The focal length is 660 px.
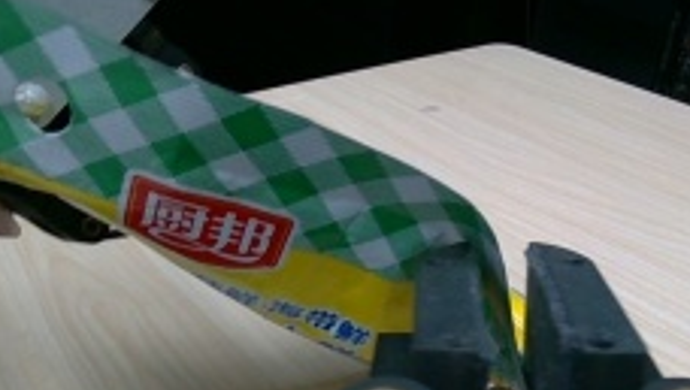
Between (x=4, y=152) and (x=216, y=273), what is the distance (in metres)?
0.04

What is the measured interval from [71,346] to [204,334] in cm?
5.5

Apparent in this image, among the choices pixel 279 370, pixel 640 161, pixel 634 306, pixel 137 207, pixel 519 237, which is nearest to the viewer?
pixel 137 207

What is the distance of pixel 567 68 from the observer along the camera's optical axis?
0.66m

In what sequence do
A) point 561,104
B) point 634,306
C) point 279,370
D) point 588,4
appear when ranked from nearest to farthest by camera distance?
point 279,370 → point 634,306 → point 561,104 → point 588,4

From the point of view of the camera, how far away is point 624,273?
34.5 cm

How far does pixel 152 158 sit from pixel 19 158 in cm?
2.3

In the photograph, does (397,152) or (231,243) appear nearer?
(231,243)

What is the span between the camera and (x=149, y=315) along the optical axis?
31.6cm

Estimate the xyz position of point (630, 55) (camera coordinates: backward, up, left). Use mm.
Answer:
(-1576, 346, -707)

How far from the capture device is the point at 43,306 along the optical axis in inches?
12.66

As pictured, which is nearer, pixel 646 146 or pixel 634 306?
pixel 634 306

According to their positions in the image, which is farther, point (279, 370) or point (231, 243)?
point (279, 370)

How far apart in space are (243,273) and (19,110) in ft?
0.16

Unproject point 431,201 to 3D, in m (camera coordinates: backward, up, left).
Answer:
(-0.114, -0.001, -0.015)

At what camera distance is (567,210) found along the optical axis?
1.338 feet

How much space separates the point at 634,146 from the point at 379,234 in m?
0.43

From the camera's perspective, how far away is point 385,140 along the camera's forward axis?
49.4 centimetres

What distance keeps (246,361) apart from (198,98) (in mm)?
188

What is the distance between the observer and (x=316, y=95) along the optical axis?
1.872ft

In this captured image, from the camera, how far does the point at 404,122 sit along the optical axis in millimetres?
525

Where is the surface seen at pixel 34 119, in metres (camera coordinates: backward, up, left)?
(-0.126, 0.013, 0.054)

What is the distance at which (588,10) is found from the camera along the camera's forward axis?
5.073 ft
